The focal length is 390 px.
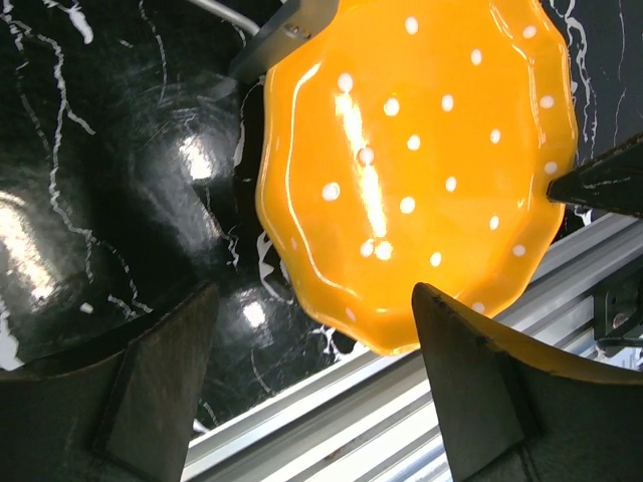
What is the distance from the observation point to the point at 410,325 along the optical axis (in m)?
0.209

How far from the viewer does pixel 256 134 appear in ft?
0.565

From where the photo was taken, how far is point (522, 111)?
0.224 metres

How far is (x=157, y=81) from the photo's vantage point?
15.1 cm

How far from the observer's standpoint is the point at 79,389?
2.46 inches

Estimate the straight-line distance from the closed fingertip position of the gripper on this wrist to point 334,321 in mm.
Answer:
37

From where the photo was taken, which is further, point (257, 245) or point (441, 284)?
point (441, 284)

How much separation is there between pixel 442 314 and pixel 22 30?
0.545ft

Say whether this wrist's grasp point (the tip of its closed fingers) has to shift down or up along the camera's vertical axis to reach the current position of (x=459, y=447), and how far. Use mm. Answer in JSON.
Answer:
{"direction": "down", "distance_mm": 33}

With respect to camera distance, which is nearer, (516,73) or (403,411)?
(516,73)

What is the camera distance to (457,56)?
19.8 cm

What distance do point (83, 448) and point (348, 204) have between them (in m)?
0.143

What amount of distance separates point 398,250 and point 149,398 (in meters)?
0.146

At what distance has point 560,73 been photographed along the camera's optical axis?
21.2cm

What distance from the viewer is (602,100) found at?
0.889ft

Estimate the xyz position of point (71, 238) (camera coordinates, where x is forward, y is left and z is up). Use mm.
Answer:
(149, 97, 2)

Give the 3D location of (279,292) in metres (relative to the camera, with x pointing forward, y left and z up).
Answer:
(0.192, 0.021, -0.024)

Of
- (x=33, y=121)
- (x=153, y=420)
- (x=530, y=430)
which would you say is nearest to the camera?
(x=530, y=430)

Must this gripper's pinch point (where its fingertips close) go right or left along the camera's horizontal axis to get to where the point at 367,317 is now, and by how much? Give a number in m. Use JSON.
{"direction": "right", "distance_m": 0.025}

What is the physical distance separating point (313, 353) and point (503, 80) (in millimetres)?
181

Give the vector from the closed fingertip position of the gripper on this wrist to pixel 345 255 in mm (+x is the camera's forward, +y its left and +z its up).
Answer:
(42, -13, 14)

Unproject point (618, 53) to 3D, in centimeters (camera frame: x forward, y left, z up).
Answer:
(26.8, -20.4, 13.2)

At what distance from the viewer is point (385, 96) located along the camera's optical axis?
0.185 m

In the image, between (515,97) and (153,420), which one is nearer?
(153,420)

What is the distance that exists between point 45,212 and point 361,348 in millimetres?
162

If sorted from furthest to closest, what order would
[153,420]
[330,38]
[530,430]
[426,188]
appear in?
[426,188], [330,38], [153,420], [530,430]

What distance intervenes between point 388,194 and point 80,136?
0.440 ft
